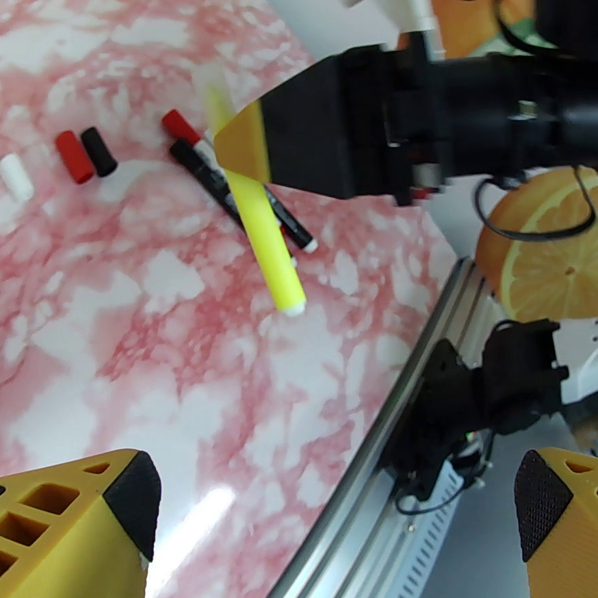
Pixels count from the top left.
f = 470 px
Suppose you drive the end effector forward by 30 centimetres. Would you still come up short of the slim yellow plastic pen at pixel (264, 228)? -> no
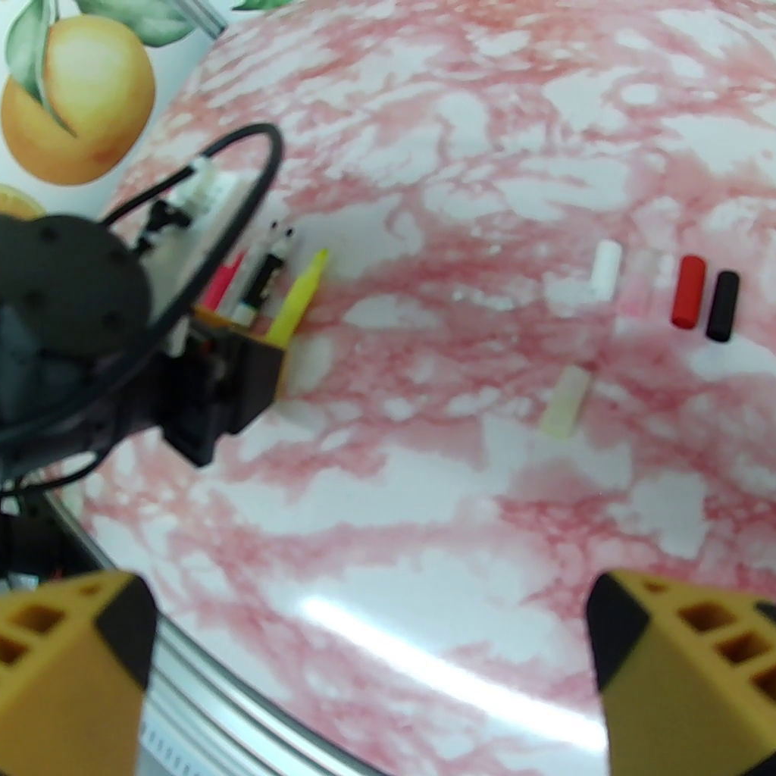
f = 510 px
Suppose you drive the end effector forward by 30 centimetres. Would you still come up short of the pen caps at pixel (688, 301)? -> no
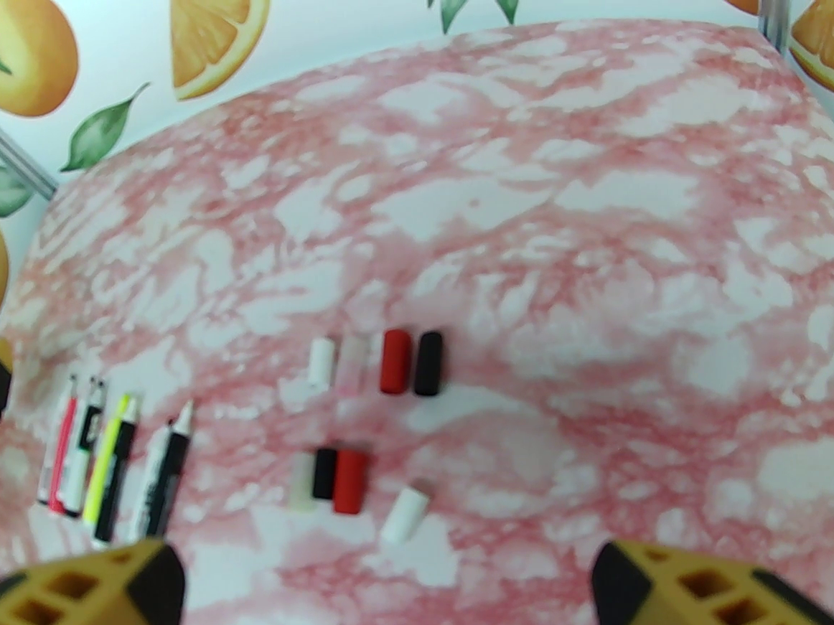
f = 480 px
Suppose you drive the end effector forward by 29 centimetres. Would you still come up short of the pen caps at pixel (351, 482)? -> no
